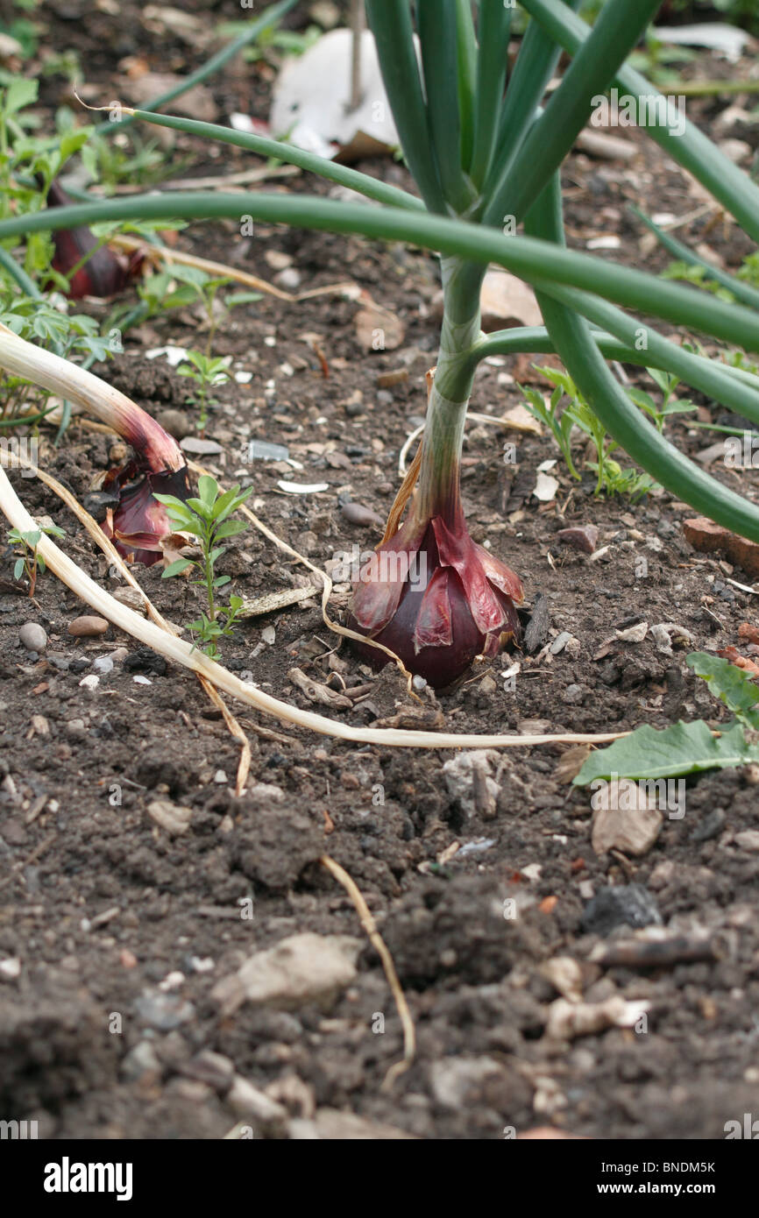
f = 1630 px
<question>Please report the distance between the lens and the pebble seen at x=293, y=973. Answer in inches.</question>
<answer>19.2 in</answer>
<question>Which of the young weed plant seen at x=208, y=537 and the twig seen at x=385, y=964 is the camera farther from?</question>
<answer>the young weed plant</answer>
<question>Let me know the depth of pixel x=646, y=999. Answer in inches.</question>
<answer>18.9 in</answer>
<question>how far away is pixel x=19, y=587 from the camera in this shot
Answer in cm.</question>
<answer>64.7 cm</answer>
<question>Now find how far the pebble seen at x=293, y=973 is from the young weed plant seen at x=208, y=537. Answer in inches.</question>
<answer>7.0 in</answer>
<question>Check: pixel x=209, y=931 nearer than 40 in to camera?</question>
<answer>yes</answer>
